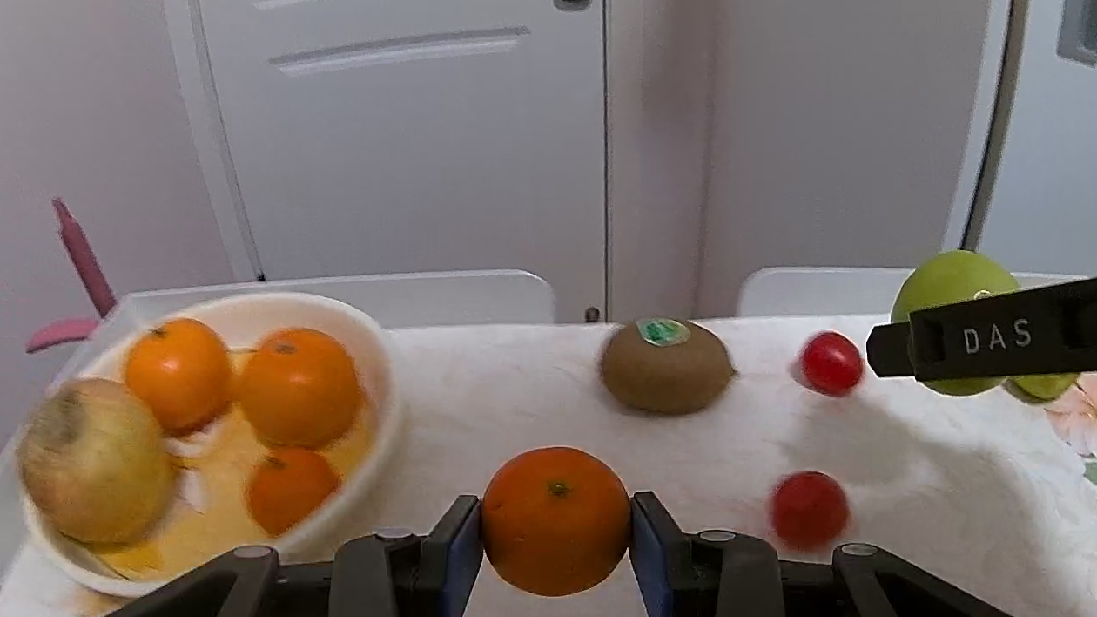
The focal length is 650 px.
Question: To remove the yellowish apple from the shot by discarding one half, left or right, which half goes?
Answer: left

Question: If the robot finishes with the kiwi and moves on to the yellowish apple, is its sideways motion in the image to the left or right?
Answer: left

